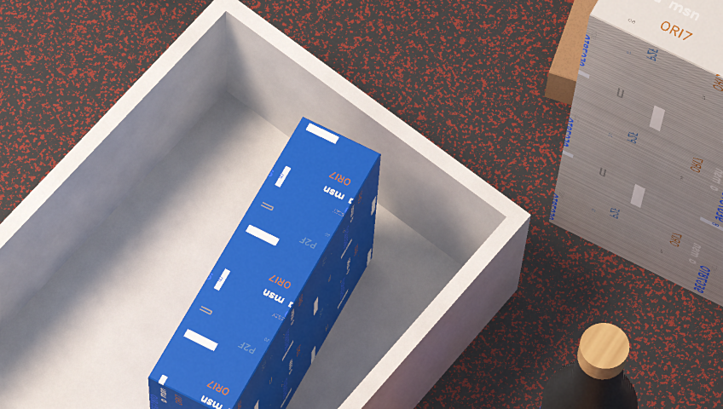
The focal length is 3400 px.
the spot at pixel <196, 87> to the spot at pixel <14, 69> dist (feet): 0.5
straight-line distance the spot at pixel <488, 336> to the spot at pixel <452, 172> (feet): 0.5
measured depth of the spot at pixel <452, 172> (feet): 7.3
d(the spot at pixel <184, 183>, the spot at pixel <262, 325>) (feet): 0.8
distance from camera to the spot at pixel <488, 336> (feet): 7.6
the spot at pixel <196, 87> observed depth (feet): 7.6
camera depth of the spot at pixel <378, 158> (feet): 7.1
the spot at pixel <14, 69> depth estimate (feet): 7.8
